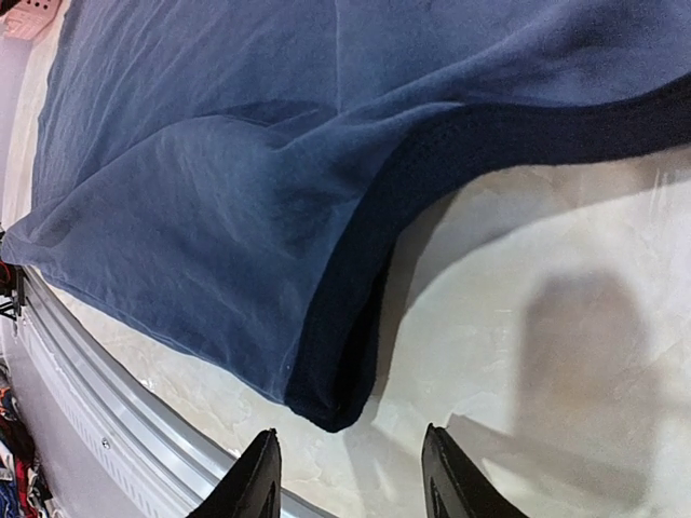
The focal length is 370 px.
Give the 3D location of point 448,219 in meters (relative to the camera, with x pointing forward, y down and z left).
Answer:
(0.108, -0.012, -0.030)

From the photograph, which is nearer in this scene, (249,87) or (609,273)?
(609,273)

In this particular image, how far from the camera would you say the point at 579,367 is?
8.9 centimetres

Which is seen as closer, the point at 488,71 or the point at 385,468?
the point at 488,71

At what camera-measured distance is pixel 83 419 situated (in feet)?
0.872

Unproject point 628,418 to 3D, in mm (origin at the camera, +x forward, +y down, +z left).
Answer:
(81, 48, -85)

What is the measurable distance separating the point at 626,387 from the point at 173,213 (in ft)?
0.642

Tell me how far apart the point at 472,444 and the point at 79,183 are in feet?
1.020

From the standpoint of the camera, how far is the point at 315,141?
10.5 cm

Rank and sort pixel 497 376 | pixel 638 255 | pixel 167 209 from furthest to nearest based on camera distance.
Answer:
1. pixel 167 209
2. pixel 497 376
3. pixel 638 255

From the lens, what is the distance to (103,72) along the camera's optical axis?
22.1cm

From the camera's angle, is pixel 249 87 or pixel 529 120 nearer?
pixel 529 120

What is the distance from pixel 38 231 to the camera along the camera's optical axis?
0.955 feet

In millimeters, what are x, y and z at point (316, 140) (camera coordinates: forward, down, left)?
(105, -35, 9)

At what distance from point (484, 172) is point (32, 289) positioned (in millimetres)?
496

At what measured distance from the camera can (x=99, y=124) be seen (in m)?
0.219

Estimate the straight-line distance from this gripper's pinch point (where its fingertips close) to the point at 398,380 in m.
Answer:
0.031

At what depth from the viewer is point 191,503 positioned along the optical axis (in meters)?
0.185

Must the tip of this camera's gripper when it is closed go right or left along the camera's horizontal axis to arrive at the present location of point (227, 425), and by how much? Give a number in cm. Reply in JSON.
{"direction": "left", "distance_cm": 6.0}

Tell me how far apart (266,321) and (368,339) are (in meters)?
0.046

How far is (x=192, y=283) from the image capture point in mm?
162

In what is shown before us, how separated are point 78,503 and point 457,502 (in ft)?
1.899

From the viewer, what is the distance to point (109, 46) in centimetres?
21.9

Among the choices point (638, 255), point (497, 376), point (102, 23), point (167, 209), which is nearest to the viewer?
point (638, 255)

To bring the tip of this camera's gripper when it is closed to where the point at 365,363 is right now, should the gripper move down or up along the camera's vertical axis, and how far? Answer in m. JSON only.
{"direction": "up", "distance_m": 0.019}

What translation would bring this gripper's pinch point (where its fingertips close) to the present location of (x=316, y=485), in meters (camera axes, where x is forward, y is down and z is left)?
(0.043, 0.044, 0.014)

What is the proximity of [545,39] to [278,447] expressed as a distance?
134 millimetres
